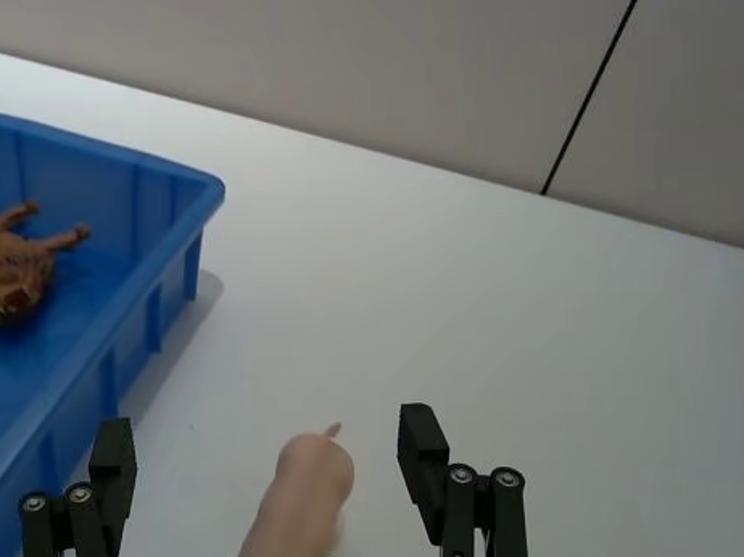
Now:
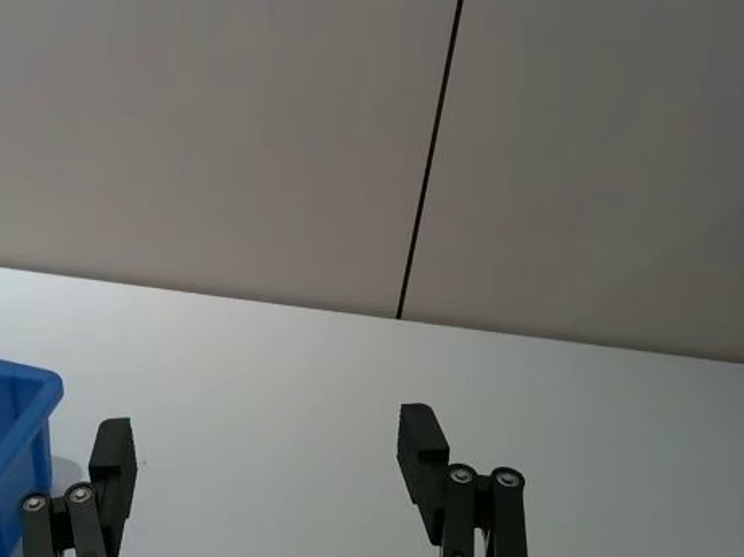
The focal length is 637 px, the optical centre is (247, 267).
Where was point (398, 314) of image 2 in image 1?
[544, 190]
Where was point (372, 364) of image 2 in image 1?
[515, 234]
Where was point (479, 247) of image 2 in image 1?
[655, 127]
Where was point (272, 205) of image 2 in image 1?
[434, 52]
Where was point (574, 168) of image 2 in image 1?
out of view
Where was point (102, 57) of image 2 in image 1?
out of view
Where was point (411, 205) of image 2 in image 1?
[590, 70]
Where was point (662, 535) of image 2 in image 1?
out of view
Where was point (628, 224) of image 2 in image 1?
out of view
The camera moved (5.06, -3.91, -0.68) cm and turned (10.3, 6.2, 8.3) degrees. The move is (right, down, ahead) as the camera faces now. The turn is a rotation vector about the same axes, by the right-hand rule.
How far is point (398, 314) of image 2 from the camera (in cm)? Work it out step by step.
In image 1: (544, 190)
Lens distortion: small
Corrected for the turn = (544, 190) rotated by (-10.3, -6.2, -8.3) degrees = (456, 270)
Disparity in x = 456 - 398 = 58 px
Pixels from centre = 456 - 247 = 209 px
Depth = (focal length * move right - pixels from centre * move ahead) / disparity = (637 * 5.06 - 209 * (-0.68)) / 58 = (3223.22 - (-142.12)) / 58 = 3365.34 / 58 = 58.0 cm
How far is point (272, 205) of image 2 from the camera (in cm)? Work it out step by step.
In image 1: (434, 52)
Lens distortion: small
Corrected for the turn = (434, 52) rotated by (-10.3, -6.2, -8.3) degrees = (332, 159)
Disparity in x = 332 - 272 = 60 px
Pixels from centre = 332 - 247 = 85 px
Depth = (focal length * move right - pixels from centre * move ahead) / disparity = (637 * 5.06 - 85 * (-0.68)) / 60 = (3223.22 - (-57.8)) / 60 = 3281.02 / 60 = 54.7 cm
